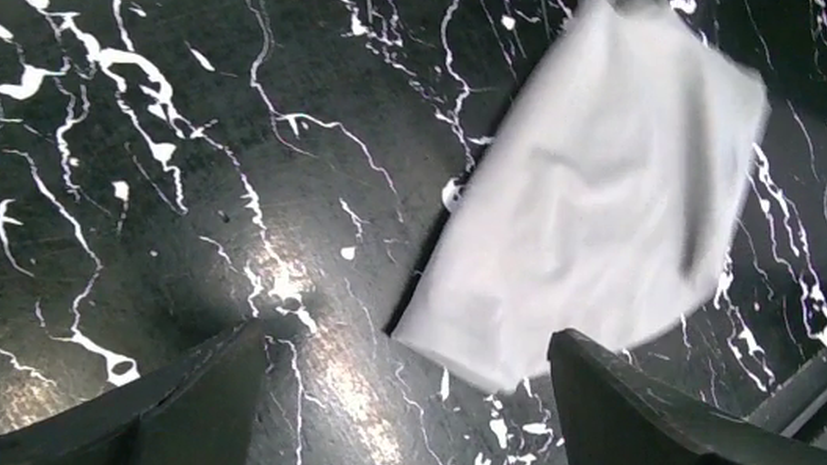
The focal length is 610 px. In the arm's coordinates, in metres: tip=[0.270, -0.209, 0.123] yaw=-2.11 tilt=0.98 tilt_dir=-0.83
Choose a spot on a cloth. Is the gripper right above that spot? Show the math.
Cloth: at (592, 225)
Spot straight below the gripper: (305, 322)
Offset right in the image ≈ 0.144 m
Offset up in the image ≈ 0.048 m
Image right, in the arm's axes = (cos(yaw), sin(yaw)) = (cos(-2.11), sin(-2.11)) = (-0.513, -0.858)
Image up, in the arm's axes = (-sin(yaw), cos(yaw)) = (0.858, -0.513)
Move = offset right × image right + offset up × image up = 0.144 × (-0.513, -0.858) + 0.048 × (0.858, -0.513) = (-0.033, -0.148) m
Goal = tip + move = (0.270, -0.209) + (-0.033, -0.148) = (0.237, -0.357) m
Distance to move = √((-0.033)² + (-0.148)²) = 0.152 m
Lined up (within 0.02 m)? 0.152 ≥ 0.02, so no
